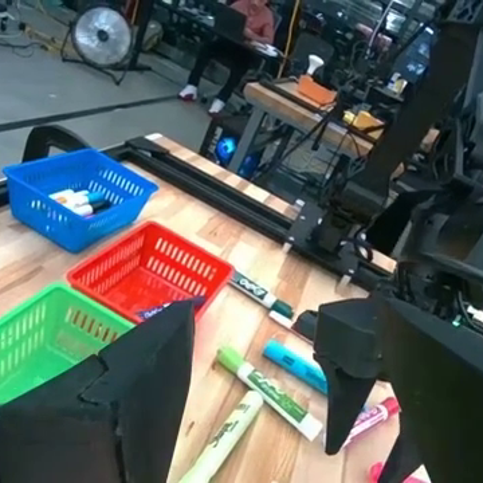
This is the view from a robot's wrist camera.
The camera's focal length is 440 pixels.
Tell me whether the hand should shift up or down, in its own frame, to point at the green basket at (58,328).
down

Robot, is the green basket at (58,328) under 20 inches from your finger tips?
yes

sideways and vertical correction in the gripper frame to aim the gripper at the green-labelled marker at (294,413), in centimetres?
right by 2.9 centimetres / down by 22.7 centimetres

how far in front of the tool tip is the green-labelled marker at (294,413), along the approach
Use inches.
8.9 inches

